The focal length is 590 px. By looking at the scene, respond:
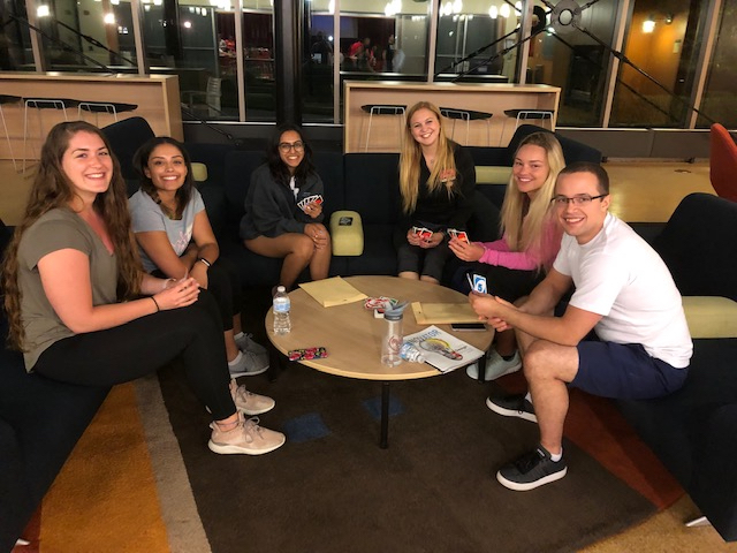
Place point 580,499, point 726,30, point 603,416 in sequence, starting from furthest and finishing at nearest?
1. point 726,30
2. point 603,416
3. point 580,499

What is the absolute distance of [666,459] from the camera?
6.50 ft

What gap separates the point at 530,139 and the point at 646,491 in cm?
156

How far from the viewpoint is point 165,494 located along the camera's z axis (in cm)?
210

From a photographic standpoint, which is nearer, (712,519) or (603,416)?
(712,519)

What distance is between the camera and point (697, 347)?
2361 millimetres

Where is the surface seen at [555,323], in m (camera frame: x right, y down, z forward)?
(0.65, 0.16, 2.05)

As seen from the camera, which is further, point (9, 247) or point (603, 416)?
point (603, 416)

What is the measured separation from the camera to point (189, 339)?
2109 mm

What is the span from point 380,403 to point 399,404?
84mm

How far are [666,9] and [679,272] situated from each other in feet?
24.1

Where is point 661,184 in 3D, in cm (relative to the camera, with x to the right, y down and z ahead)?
(346, -108, 695)

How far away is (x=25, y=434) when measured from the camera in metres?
1.79

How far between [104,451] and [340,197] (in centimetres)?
217

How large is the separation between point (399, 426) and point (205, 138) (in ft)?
20.7

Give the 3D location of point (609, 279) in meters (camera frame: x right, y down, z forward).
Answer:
(0.80, 0.01, 1.94)

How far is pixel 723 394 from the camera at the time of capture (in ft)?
6.74

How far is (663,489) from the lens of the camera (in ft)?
7.12

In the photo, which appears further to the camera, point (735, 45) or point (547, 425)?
point (735, 45)

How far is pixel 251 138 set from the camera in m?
7.92

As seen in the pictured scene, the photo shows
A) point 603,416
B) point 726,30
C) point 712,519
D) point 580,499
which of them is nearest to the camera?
point 712,519

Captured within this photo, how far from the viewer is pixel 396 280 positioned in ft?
9.94

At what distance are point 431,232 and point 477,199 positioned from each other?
0.60 m
